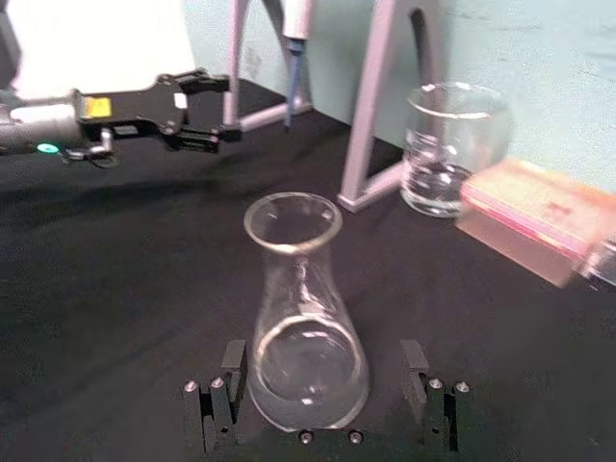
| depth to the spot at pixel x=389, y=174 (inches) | 18.2 |
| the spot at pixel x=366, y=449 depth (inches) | 3.9 |
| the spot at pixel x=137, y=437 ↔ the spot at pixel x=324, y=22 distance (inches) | 22.4 |
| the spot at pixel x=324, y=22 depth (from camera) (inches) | 22.3 |
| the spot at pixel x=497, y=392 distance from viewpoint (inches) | 10.1 |
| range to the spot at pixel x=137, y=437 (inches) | 9.7 |
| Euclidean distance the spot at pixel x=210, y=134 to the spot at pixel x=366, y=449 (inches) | 12.7 |
